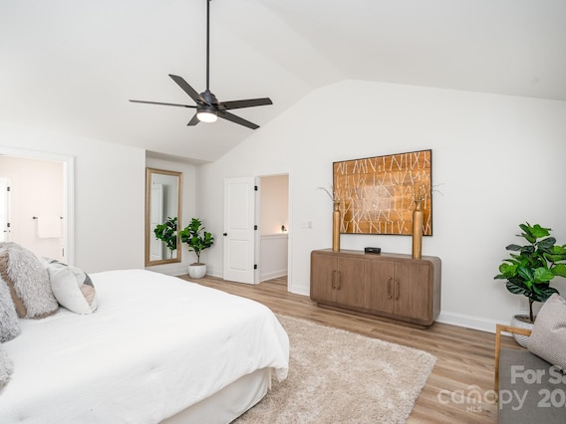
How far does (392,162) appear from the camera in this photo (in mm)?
3846

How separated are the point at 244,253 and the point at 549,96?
4.78 metres

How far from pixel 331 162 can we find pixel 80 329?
369cm

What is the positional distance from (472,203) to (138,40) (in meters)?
4.04

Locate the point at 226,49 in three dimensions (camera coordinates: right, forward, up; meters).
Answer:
(-0.64, 3.43, 1.88)

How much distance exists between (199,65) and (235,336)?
3188 millimetres

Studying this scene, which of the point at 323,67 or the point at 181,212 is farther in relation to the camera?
the point at 181,212

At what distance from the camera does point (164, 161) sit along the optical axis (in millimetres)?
6044

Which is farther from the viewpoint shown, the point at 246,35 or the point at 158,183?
the point at 158,183

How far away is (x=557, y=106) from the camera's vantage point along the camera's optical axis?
286 centimetres

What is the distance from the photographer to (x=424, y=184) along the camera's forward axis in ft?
11.8

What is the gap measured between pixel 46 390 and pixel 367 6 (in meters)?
2.87

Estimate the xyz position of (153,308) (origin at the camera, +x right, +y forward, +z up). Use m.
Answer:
(-0.80, 1.87, -0.60)

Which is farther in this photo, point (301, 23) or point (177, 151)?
point (177, 151)

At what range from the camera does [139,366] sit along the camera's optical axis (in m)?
1.28

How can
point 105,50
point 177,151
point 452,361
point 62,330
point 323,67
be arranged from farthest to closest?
point 177,151
point 323,67
point 105,50
point 452,361
point 62,330

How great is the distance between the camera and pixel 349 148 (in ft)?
14.1

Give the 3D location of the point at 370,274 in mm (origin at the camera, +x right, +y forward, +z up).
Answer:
(1075, 3574, -764)

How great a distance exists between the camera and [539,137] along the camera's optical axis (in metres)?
2.95

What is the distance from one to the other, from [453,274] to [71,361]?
3651 millimetres

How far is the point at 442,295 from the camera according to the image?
3510 millimetres

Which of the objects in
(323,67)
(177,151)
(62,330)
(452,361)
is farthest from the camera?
(177,151)

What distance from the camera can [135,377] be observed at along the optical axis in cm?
126
